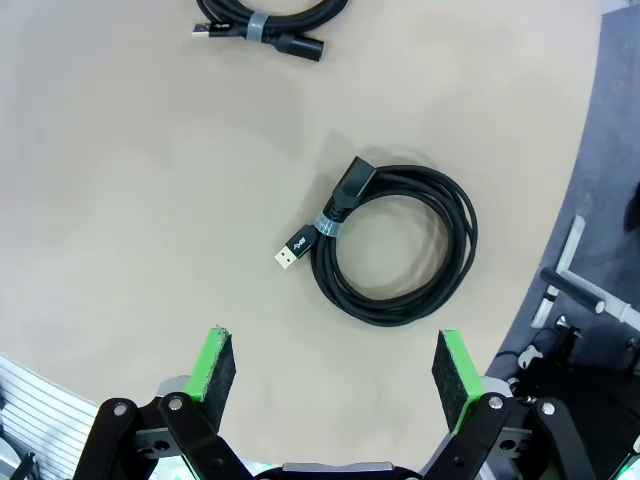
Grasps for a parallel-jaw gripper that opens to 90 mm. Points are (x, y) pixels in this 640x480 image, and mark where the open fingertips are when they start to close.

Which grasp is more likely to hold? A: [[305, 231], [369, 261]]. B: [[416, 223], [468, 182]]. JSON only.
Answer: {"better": "B", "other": "too_narrow"}

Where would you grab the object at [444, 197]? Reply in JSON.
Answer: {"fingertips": [[414, 217], [455, 171]]}

